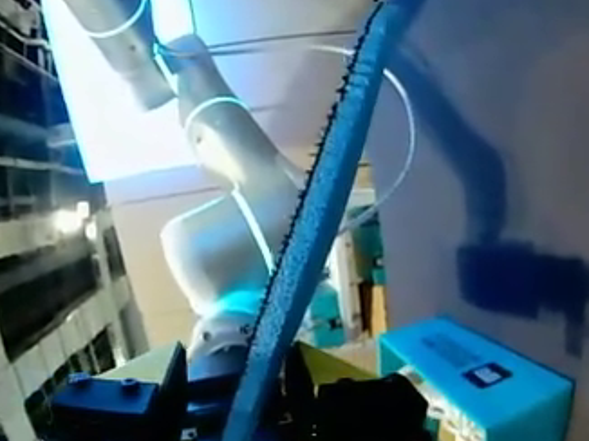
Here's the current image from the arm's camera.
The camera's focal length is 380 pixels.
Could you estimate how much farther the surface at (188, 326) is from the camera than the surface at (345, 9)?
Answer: about 0.42 m
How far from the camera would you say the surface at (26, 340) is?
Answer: about 3.92 m
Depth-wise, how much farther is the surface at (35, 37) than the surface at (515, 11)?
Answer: about 3.94 m
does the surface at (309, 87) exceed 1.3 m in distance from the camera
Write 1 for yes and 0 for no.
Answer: 1
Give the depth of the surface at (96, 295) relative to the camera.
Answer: about 5.74 m
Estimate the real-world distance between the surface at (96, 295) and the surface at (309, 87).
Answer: about 5.38 m
